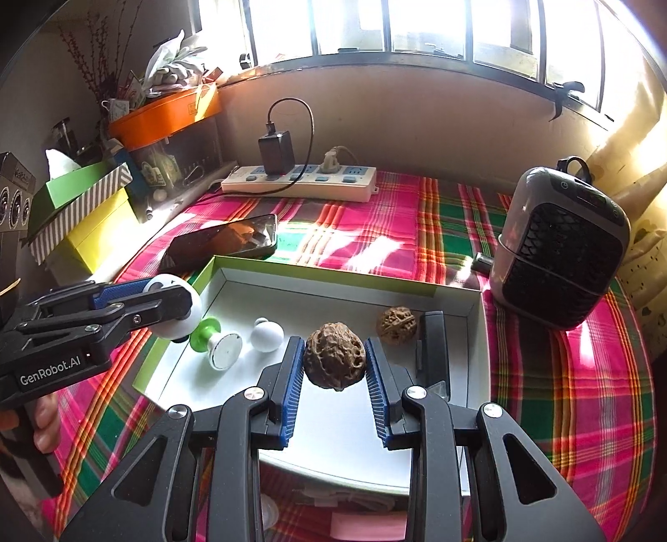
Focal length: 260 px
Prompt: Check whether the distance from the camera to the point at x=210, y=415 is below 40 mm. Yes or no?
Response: no

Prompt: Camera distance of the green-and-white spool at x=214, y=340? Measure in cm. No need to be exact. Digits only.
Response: 17

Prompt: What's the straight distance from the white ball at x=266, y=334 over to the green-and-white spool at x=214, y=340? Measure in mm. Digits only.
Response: 41

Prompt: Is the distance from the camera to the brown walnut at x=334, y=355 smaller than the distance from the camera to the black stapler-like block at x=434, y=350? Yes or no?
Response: yes

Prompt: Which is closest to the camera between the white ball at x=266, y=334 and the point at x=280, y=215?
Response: white ball at x=266, y=334

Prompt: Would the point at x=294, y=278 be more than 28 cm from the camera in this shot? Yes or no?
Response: no

